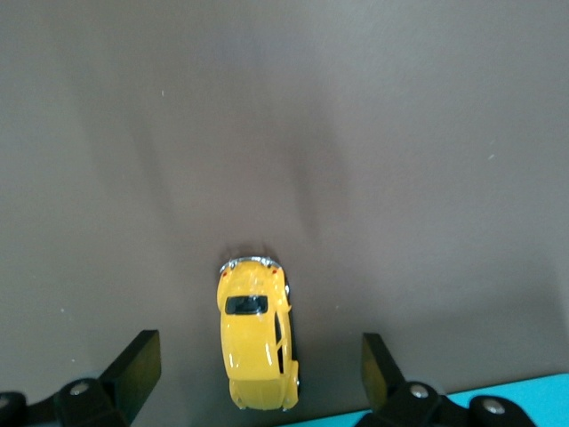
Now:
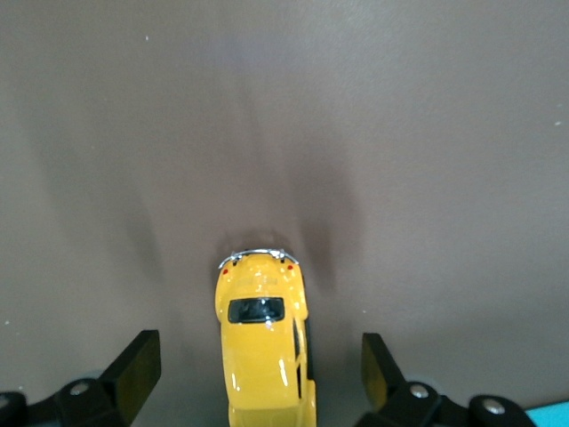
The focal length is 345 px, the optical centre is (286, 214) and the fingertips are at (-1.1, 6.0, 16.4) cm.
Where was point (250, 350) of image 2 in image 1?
[242, 335]
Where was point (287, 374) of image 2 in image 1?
[271, 354]
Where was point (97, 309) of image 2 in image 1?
[128, 301]
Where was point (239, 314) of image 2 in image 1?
[234, 307]
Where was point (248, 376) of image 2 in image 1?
[241, 356]
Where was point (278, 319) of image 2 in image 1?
[263, 312]
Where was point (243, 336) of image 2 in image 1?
[236, 325]
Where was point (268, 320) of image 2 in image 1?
[254, 313]
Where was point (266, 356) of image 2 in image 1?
[254, 341]
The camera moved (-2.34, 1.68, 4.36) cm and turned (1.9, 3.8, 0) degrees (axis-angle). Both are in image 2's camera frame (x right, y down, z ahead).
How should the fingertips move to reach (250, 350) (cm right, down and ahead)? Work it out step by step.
In image 1: (242, 335)
Lens distortion: small
Corrected for the turn = (242, 335) rotated by (-1.9, -3.8, 0) degrees = (218, 349)
Parallax in x = 218 - 250 = -32 px
Pixels from centre = 218 - 286 = -68 px
Depth = (focal length * move right - pixels from centre * move ahead) / parallax = (345 * (-2.34) - (-68) * 4.36) / (-32) = (-807.3 - (-296.48)) / (-32) = -510.82 / (-32) = 16.0 cm
Right of the camera = (x - centre x) * depth / focal length = (250 - 286) * 16.0 / 345 = -1.7 cm
Down from the camera = (y - centre y) * depth / focal length = (350 - 214) * 16.0 / 345 = 6.3 cm
From the fingertips = (right, down, depth) - fingertips = (-1.7, 6.3, 16.0) - (-1.1, 6.0, 16.4) = (-0.6, 0.3, -0.4) cm
If I closed now, would that point be between the fingertips? yes
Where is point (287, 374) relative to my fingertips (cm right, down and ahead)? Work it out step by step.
In image 1: (271, 354)
Lens distortion: small
Corrected for the turn = (271, 354) rotated by (-1.9, -3.8, 0) degrees = (248, 368)
Parallax in x = 248 - 287 = -39 px
Pixels from centre = 248 - 286 = -38 px
Depth = (focal length * move right - pixels from centre * move ahead) / parallax = (345 * (-2.34) - (-38) * 4.36) / (-39) = (-807.3 - (-165.68)) / (-39) = -641.62 / (-39) = 16.5 cm
Right of the camera = (x - centre x) * depth / focal length = (287 - 286) * 16.5 / 345 = 0.0 cm
Down from the camera = (y - centre y) * depth / focal length = (374 - 214) * 16.5 / 345 = 7.7 cm
From the fingertips = (right, down, depth) - fingertips = (0.0, 7.7, 16.5) - (-1.1, 6.0, 16.4) = (1.1, 1.7, 0.1) cm
If I closed now, would that point be between the fingertips? maybe
